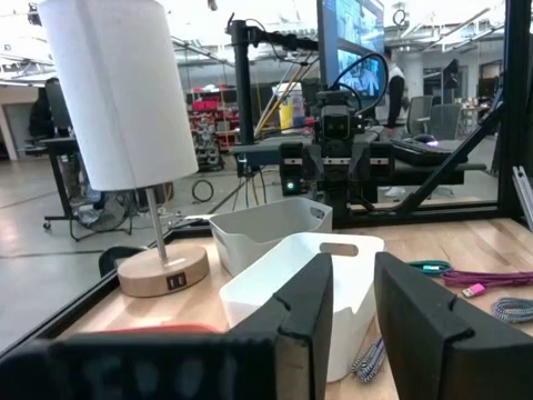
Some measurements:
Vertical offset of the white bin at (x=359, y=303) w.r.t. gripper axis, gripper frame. Offset is 15.8 centimetres down.
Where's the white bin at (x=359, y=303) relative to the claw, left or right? I'd say right.
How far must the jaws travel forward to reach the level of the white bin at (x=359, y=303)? That'd be 20.3 centimetres.
